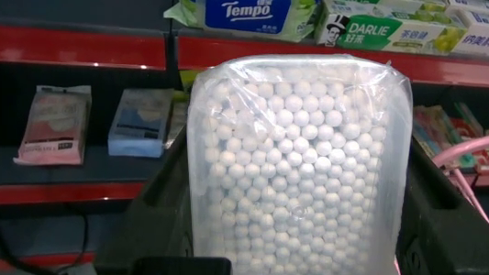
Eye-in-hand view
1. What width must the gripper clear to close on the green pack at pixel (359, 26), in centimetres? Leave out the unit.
5.5
